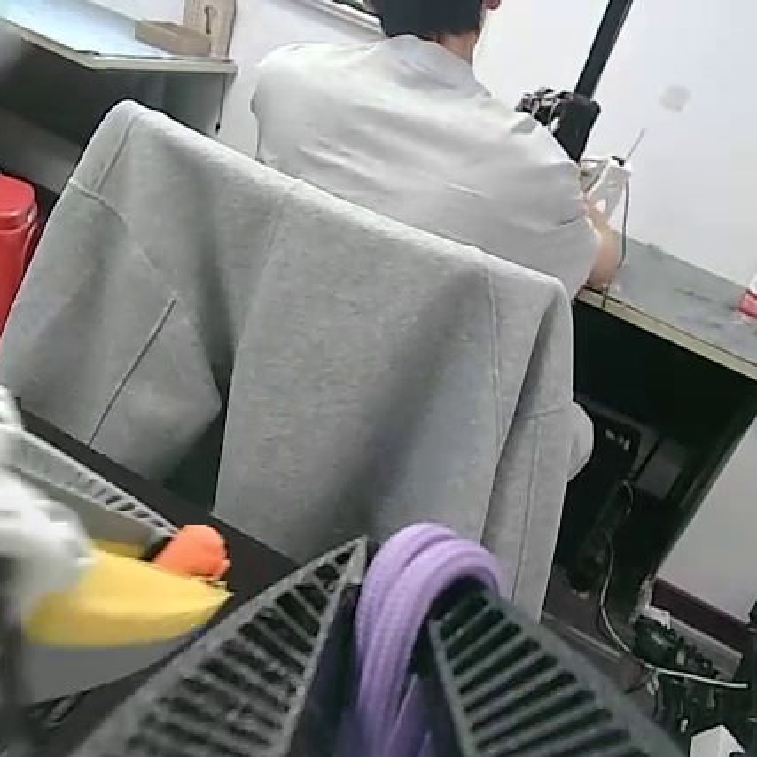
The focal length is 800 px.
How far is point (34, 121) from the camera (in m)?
2.309
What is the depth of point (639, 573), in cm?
213.1
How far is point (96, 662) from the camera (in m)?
0.222
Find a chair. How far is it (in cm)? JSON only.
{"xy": [321, 353], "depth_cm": 77.2}
